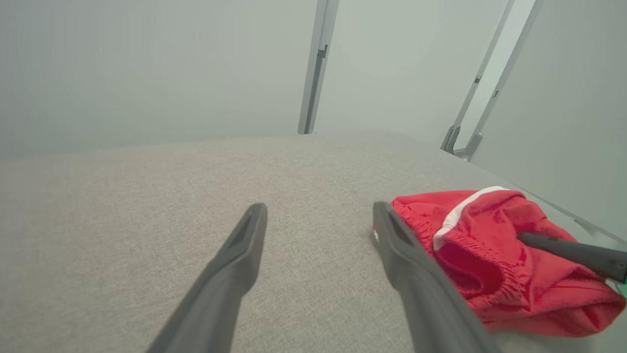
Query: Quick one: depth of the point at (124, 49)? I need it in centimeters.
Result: 51.5
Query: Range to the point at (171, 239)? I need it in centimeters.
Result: 21.1
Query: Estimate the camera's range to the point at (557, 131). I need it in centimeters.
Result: 110.1
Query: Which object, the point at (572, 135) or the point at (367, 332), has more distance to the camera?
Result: point at (572, 135)
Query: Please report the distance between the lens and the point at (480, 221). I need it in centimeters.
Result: 23.6
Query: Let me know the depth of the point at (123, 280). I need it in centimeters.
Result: 17.5
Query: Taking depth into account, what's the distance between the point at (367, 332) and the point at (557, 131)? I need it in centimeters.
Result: 140.7
